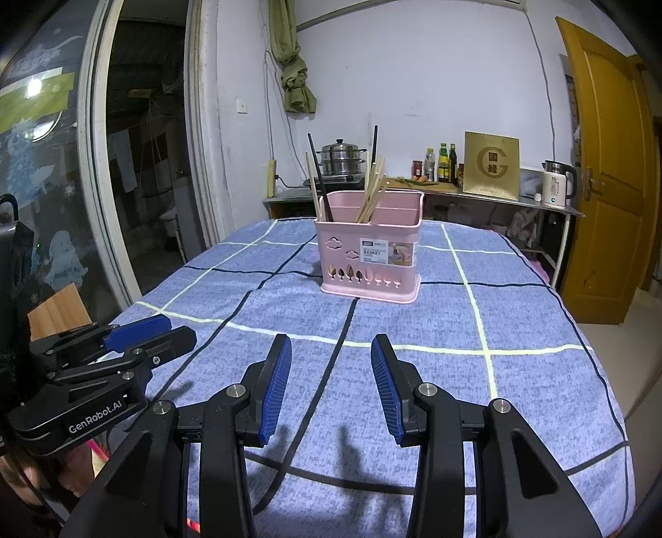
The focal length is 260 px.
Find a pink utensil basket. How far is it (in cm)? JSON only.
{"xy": [387, 241], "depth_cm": 31.7}
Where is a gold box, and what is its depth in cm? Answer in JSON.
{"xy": [490, 155], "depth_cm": 91.4}
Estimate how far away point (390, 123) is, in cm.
142.1
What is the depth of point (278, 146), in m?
1.47
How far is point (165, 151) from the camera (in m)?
2.25
